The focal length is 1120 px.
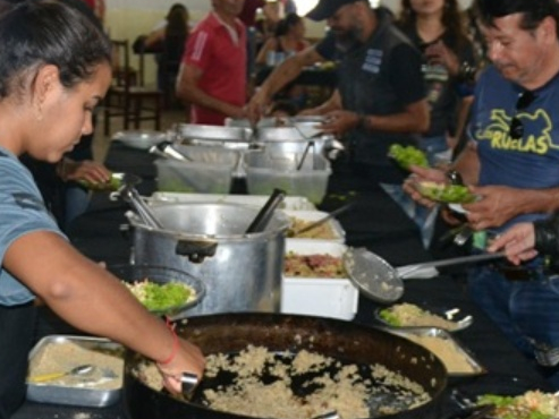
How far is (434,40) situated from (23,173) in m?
3.55

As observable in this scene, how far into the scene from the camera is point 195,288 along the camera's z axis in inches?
79.2

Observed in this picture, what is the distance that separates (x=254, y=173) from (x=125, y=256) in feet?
2.24

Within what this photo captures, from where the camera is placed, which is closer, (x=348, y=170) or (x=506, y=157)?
(x=506, y=157)

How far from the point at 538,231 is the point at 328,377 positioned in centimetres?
79

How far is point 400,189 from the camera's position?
4.00 metres

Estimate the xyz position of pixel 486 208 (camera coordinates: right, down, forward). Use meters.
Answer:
(0.51, 0.00, 2.73)

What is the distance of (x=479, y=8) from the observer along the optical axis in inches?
114

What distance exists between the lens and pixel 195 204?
90.5 inches

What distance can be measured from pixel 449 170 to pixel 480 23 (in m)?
0.52

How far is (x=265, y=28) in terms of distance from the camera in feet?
36.9

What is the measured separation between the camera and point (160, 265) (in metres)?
2.05

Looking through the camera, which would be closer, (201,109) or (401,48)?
(401,48)

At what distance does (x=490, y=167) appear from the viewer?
3.01 metres

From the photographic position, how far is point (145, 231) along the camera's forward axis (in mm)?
2060

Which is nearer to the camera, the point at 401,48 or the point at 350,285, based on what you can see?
the point at 350,285

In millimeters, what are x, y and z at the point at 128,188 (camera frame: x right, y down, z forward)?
(-297, -42, 2220)

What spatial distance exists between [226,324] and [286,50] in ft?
25.1

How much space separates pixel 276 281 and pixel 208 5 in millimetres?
11061

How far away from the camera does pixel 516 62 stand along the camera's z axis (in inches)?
110

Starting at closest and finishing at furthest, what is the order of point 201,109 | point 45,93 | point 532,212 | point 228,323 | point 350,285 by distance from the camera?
1. point 45,93
2. point 228,323
3. point 350,285
4. point 532,212
5. point 201,109

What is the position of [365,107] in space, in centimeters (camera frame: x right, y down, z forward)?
(35, -41, 451)

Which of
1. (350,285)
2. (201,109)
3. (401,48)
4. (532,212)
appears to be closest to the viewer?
(350,285)
